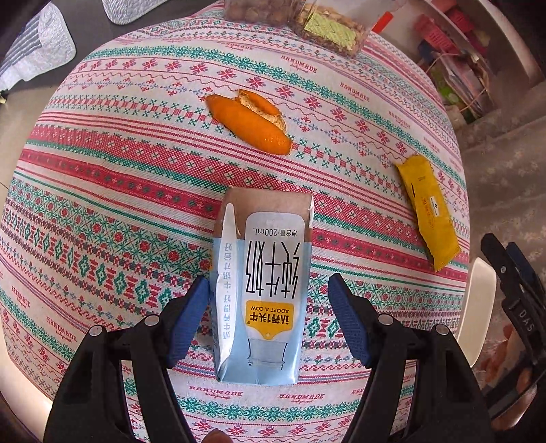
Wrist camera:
how far away is the curled orange peel at <249, 123> from the camera in this shot
Measure in cm. Use a full sentence. -> The scene depth at the curled orange peel at <249, 123> is 13.6 centimetres.
Pixel <319, 159> — depth (cm)? Tell me briefly. -> Along the camera's viewing axis, pixel <319, 159> is 16.2 centimetres out.
Along the optical axis, what's the offset from pixel <148, 346> to pixel <107, 210> (cm)? Use a full sentence. -> The additional distance from the camera to pixel <107, 210>, beyond pixel <148, 346>, is 6.0 centimetres.
Hey, which is nearer the camera, pixel <114, 107> or pixel <265, 79>? Use a full sentence. -> Of pixel <114, 107> and pixel <265, 79>, the camera is closer to pixel <114, 107>.
distance camera pixel <294, 372>
Measure in cm. Tell me briefly. -> The distance from the camera to pixel <294, 372> is 10.0 centimetres.
What is the direct line distance between the curled orange peel at <249, 123> and pixel <294, 372> (cm)? Use a full sentence. -> The distance separating the curled orange peel at <249, 123> and pixel <294, 372> is roughly 16.5 centimetres.
Looking at this photo, what's the depth of pixel <266, 132> (cm)? Tell me briefly. -> Measured from the camera, pixel <266, 132> is 13.7 centimetres away.
